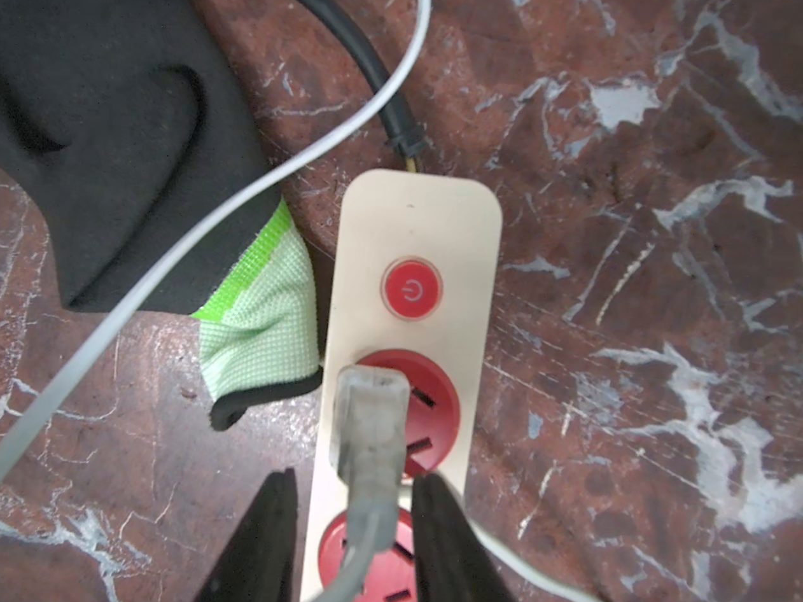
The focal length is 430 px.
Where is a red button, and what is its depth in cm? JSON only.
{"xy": [410, 282], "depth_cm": 12.3}
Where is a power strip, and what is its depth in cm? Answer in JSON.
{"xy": [418, 224], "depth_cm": 12.1}
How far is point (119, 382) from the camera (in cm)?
16.5
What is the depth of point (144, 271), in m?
0.147
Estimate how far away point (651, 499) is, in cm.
15.2
